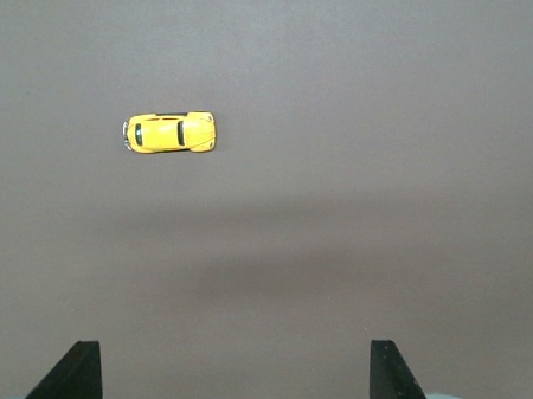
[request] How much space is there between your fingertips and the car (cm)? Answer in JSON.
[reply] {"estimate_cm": 41.1}
